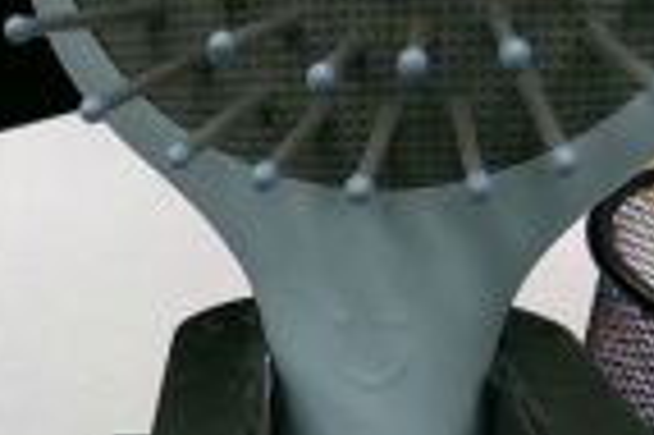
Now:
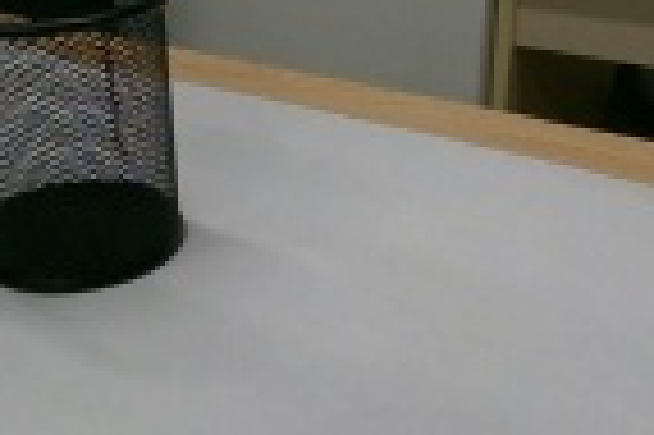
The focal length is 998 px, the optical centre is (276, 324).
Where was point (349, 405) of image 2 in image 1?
out of view
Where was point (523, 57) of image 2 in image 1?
out of view
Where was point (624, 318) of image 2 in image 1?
out of view
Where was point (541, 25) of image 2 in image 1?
out of view
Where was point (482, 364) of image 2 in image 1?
out of view
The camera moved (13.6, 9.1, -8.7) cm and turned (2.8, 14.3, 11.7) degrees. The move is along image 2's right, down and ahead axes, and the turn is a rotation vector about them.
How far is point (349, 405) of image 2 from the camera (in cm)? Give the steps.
Same point in image 1: out of view, so can't triangulate
Depth ~ 29.5 cm
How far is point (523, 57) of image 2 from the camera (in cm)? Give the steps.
Same point in image 1: out of view, so can't triangulate
Depth ~ 158.0 cm
